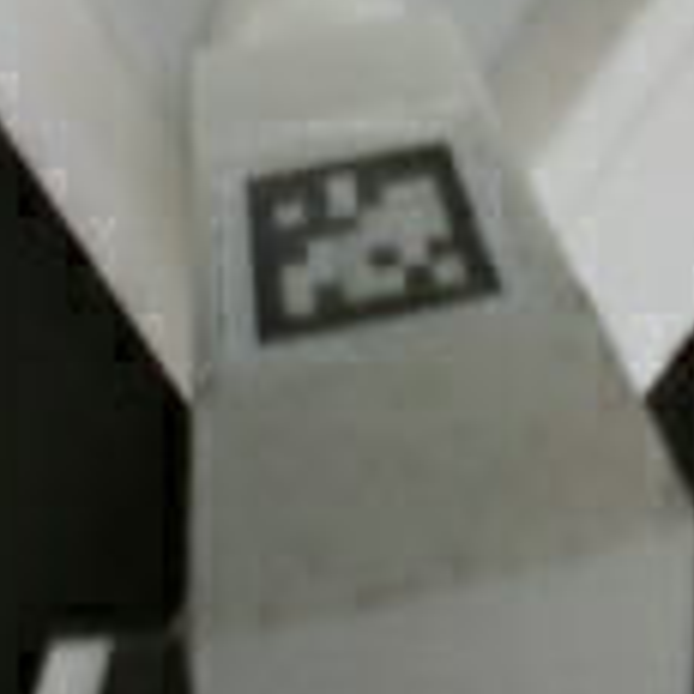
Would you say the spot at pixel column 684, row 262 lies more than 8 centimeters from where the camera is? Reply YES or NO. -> YES.
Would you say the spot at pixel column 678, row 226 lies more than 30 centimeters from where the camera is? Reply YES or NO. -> NO.
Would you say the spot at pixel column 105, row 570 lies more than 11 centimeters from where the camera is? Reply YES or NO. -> YES.
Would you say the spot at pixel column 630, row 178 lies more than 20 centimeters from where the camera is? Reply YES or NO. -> NO.
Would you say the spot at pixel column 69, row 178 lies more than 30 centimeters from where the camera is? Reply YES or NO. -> NO.
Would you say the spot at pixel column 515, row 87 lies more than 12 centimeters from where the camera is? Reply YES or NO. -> YES.
